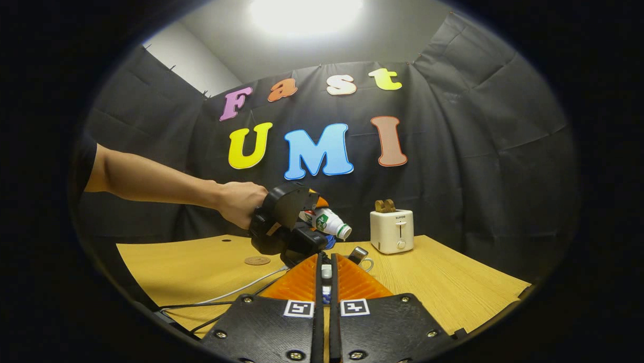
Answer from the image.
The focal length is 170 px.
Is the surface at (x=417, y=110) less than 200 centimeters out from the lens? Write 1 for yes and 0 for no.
1
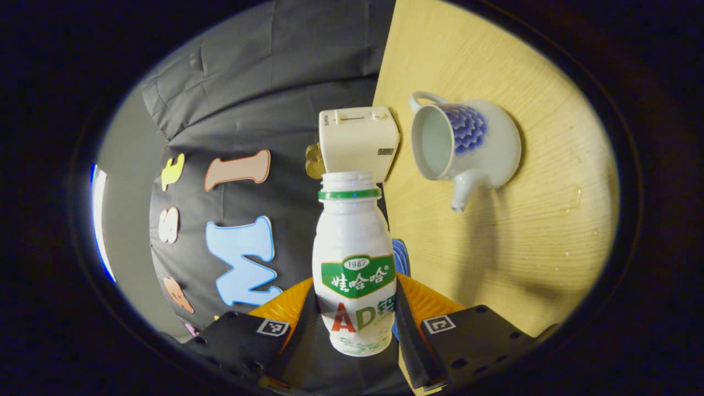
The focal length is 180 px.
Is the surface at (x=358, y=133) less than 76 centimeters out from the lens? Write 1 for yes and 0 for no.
1
